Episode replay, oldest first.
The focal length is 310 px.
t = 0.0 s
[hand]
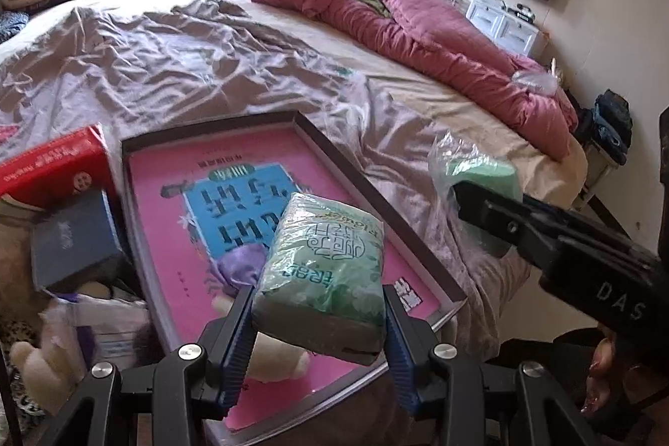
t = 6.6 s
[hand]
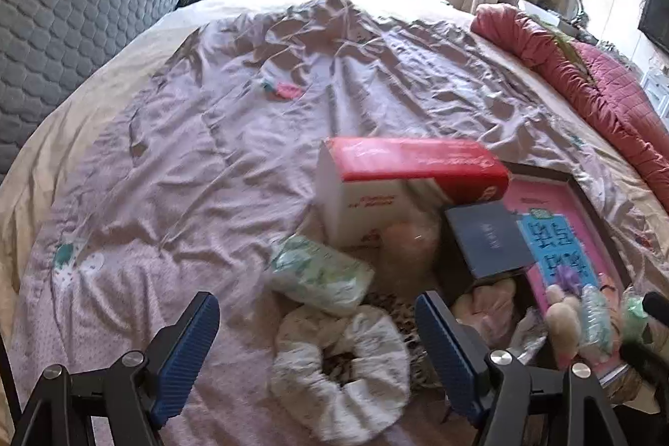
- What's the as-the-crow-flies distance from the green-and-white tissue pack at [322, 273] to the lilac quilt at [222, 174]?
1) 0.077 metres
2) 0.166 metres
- 2) 0.166 metres
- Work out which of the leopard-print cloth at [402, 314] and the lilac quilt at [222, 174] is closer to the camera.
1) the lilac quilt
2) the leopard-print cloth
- 2) the leopard-print cloth
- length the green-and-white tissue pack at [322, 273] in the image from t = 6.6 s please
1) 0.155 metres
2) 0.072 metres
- 2) 0.072 metres
